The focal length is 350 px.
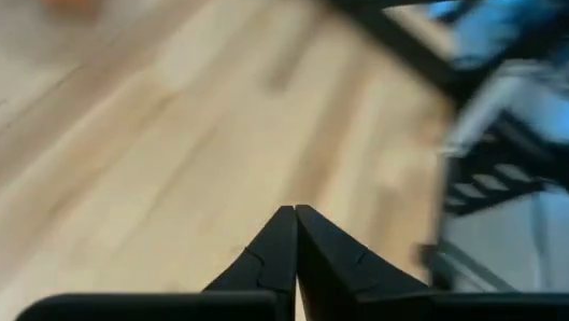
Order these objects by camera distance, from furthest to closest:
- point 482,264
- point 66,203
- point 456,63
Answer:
point 482,264, point 456,63, point 66,203

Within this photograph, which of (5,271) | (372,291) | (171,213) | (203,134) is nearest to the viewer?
(372,291)

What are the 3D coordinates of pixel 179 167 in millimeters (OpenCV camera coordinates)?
(-92, 6, 299)

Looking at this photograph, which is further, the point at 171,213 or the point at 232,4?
the point at 232,4

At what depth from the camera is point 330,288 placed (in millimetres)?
69

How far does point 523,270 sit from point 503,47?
179.2cm

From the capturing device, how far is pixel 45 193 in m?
0.242

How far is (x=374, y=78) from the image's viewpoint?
49.7 centimetres

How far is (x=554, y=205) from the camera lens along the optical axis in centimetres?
227.6

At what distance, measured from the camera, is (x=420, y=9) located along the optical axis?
2.151ft

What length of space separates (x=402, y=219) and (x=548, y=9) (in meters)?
0.309

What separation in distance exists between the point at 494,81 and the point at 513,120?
5.40 inches

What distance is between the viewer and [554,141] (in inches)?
23.96

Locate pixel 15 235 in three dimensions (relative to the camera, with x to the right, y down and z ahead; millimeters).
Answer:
(-180, 50, 222)

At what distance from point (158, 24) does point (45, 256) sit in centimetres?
24.8

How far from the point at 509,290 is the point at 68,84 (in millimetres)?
2026

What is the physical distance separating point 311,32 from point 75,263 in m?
0.388

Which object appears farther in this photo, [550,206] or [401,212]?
[550,206]

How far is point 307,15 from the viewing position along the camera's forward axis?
0.488m

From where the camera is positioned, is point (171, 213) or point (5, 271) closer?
point (5, 271)

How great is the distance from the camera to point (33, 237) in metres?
0.227

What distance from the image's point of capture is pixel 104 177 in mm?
266

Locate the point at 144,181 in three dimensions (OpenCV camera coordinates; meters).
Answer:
(-0.115, 0.017, 0.280)
